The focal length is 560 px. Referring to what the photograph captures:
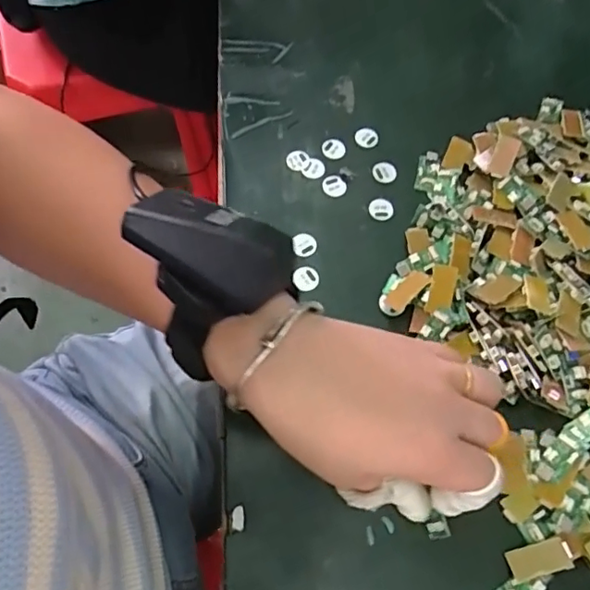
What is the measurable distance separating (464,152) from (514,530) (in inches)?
10.25

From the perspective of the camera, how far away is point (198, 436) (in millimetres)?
492

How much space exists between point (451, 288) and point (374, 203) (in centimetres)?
8.8

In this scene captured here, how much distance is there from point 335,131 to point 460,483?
0.27 m

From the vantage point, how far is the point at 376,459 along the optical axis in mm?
245

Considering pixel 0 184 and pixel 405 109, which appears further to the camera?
pixel 405 109

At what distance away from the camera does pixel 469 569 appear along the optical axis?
0.30 m

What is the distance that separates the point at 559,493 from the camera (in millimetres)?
306

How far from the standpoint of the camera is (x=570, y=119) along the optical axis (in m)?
0.43

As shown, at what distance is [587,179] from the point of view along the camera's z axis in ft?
1.31

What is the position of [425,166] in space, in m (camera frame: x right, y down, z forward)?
(0.097, -0.095, 0.413)

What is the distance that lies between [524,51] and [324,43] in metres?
0.18

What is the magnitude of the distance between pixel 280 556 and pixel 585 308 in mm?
239

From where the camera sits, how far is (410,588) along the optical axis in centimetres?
29.3

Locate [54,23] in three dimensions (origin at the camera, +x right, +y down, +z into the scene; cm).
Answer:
(-33.3, -37.5, 77.1)

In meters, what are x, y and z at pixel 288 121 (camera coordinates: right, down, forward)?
(-0.005, -0.132, 0.425)

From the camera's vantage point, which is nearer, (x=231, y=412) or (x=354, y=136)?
(x=231, y=412)

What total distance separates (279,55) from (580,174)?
0.25 metres

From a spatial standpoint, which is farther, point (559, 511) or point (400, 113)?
point (400, 113)

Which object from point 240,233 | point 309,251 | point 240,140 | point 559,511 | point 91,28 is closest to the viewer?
point 240,233

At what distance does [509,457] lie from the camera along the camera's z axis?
31.1cm

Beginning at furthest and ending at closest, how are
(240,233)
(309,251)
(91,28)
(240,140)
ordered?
(91,28) → (240,140) → (309,251) → (240,233)

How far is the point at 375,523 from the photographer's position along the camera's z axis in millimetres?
305
